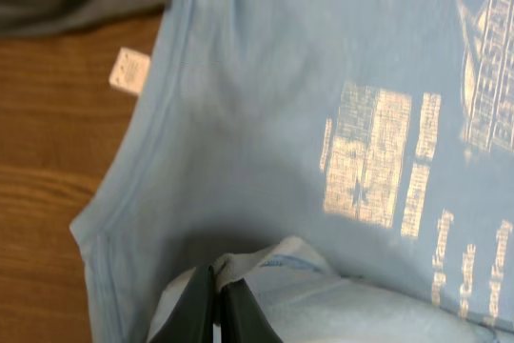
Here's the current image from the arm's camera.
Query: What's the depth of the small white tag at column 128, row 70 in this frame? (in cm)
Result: 21.3
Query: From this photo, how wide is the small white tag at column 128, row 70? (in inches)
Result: 0.9
